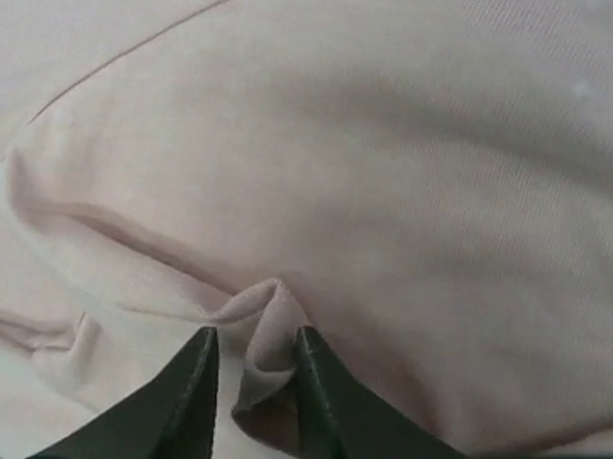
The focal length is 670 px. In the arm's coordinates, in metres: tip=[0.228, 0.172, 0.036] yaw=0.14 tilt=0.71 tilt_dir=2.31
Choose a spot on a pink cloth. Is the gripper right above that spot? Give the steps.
Pink cloth: pixel (70, 104)
Where the gripper would land: (265, 332)
Error right in the image ≈ -0.065 m
Error up in the image ≈ 0.048 m
Image right, in the arm's axes = (cos(yaw), sin(yaw)) = (cos(0.14), sin(0.14)) = (0.990, 0.140)
Image up, in the arm's axes = (-sin(yaw), cos(yaw)) = (-0.140, 0.990)
Move = error right × image right + error up × image up = -0.065 × (0.990, 0.140) + 0.048 × (-0.140, 0.990) = (-0.071, 0.038) m
Target = tip + move = (0.228, 0.172) + (-0.071, 0.038) = (0.157, 0.210) m
Distance to move = √((-0.071)² + 0.038²) = 0.081 m
Lined up (within 0.02 m)? 0.081 ≥ 0.02, so no
